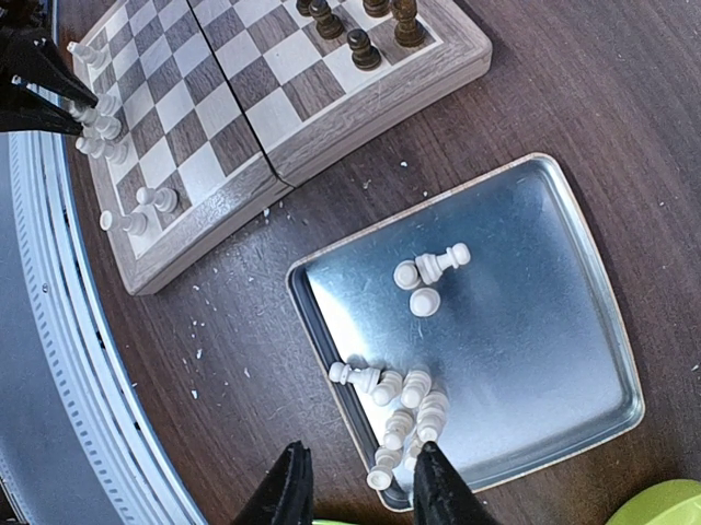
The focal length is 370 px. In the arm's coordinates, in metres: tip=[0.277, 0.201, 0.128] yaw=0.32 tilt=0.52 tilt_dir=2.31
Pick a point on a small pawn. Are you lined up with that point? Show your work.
Small pawn: at (342, 372)
Going straight down, the gripper lands at: (408, 365)
Gap right in the image ≈ -0.034 m
Gap up in the image ≈ -0.002 m
Image right, in the arm's axes = (cos(yaw), sin(yaw)) = (cos(0.32), sin(0.32)) = (0.949, 0.315)
Image up, in the arm's axes = (-sin(yaw), cos(yaw)) = (-0.315, 0.949)
Move = gap right × image right + gap up × image up = -0.034 × (0.949, 0.315) + (-0.002) × (-0.315, 0.949) = (-0.032, -0.013) m
Goal = tip + move = (0.277, 0.201) + (-0.032, -0.013) = (0.245, 0.188) m
Distance to move = √((-0.032)² + (-0.013)²) = 0.035 m
Lined up (within 0.02 m)? 0.035 ≥ 0.02, so no
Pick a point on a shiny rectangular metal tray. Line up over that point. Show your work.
Shiny rectangular metal tray: at (527, 345)
Going straight down, the gripper lands at: (408, 365)
Gap right in the image ≈ 0.069 m
Gap up in the image ≈ 0.010 m
Image right, in the arm's axes = (cos(yaw), sin(yaw)) = (cos(0.32), sin(0.32)) = (0.949, 0.315)
Image up, in the arm's axes = (-sin(yaw), cos(yaw)) = (-0.315, 0.949)
Move = gap right × image right + gap up × image up = 0.069 × (0.949, 0.315) + 0.010 × (-0.315, 0.949) = (0.062, 0.031) m
Goal = tip + move = (0.277, 0.201) + (0.062, 0.031) = (0.339, 0.232) m
Distance to move = √(0.062² + 0.031²) = 0.069 m
Lined up already (within 0.02 m)? 0.069 ≥ 0.02, so no
